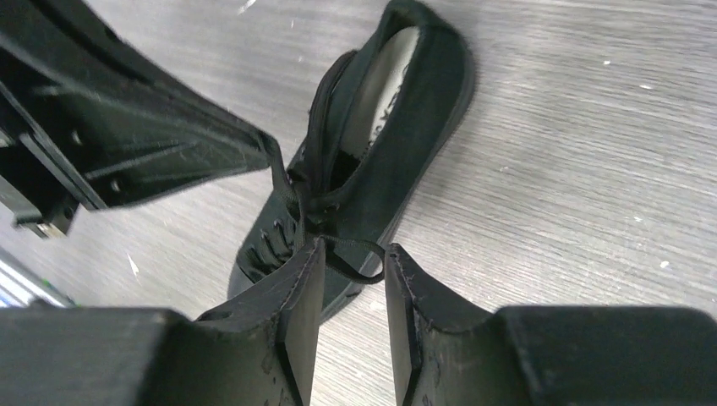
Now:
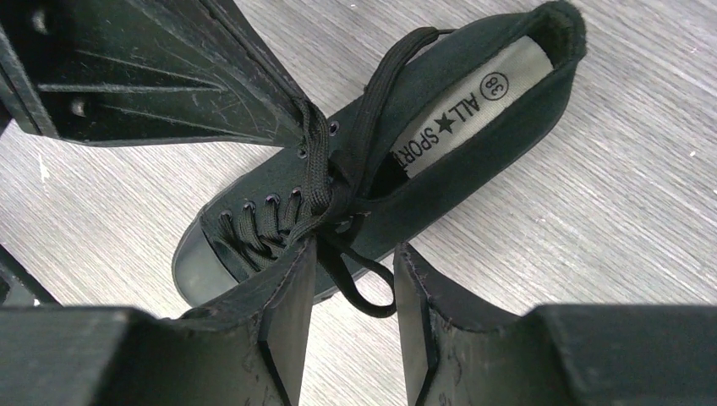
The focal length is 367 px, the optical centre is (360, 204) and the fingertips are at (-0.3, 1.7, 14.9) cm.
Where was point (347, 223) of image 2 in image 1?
[324, 217]
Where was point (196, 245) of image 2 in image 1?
[238, 280]
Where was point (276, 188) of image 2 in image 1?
[277, 213]
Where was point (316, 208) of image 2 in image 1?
[292, 210]
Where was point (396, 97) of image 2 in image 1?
[331, 111]
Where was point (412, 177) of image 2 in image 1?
[362, 164]
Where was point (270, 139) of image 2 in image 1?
[244, 167]
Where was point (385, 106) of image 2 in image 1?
[326, 120]
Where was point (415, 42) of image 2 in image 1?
[340, 66]
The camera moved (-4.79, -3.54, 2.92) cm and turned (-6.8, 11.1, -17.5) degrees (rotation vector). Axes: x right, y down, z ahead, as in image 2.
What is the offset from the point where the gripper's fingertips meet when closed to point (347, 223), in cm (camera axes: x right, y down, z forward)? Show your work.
In image 1: (324, 217)
Lens distortion: small
Without the rotation = (324, 217) rotated by (6.8, -11.1, 17.5) degrees = (255, 150)
Parallax in x = 255 - 347 = -92 px
Pixels from centre = 255 - 360 = -105 px
Depth = (focal length × move right - pixels from centre × move ahead) / parallax = (367 × (-4.79) - (-105) × 2.92) / (-92) = (-1757.93 - (-306.6)) / (-92) = -1451.33 / (-92) = 15.8 cm
Right of the camera = (x - centre x) × depth / focal length = (347 - 360) × 15.8 / 367 = -0.6 cm
Down from the camera = (y - centre y) × depth / focal length = (223 - 204) × 15.8 / 367 = 0.8 cm
Offset = (right, down, depth) - fingertips = (-0.6, 0.8, 15.8) - (-0.3, 1.7, 14.9) = (-0.3, -0.9, 0.9) cm
Between the fingers? maybe
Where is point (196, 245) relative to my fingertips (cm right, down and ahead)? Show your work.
In image 1: (238, 280)
Lens distortion: small
Without the rotation = (238, 280) rotated by (6.8, -11.1, 17.5) degrees = (143, 186)
Parallax in y = 186 - 245 = -59 px
Pixels from centre = 186 - 204 = -18 px
Depth = (focal length × move down - pixels from centre × move ahead) / parallax = (367 × (-3.54) - (-18) × 2.92) / (-59) = (-1299.18 - (-52.56)) / (-59) = -1246.62 / (-59) = 21.1 cm
Right of the camera = (x - centre x) × depth / focal length = (196 - 360) × 21.1 / 367 = -9.4 cm
Down from the camera = (y - centre y) × depth / focal length = (245 - 204) × 21.1 / 367 = 2.4 cm
Offset = (right, down, depth) - fingertips = (-9.4, 2.4, 21.1) - (-0.3, 1.7, 14.9) = (-9.1, 0.7, 6.2) cm
Between the fingers? no
